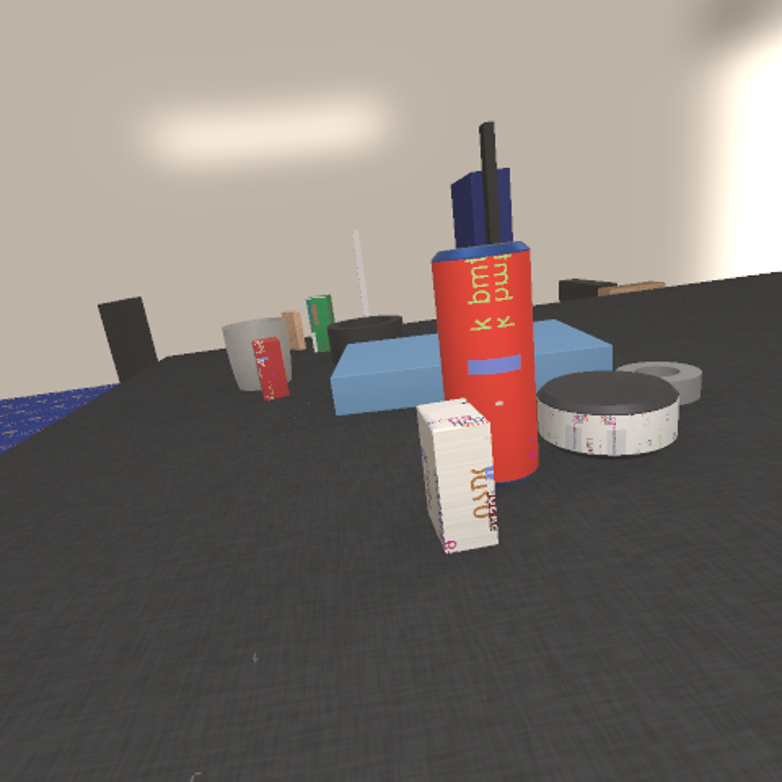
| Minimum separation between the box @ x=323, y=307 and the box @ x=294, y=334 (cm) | 3 |
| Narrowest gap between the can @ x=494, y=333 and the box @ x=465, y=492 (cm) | 2 |
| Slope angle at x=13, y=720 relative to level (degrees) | 0 |
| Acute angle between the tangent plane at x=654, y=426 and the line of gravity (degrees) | 0 |
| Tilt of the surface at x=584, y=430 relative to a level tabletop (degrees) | 90 |
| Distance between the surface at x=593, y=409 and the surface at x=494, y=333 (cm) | 9 |
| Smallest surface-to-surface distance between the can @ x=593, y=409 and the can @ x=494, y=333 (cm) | 2 |
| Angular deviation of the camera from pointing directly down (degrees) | 74 |
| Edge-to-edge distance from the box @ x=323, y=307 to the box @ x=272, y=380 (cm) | 21 |
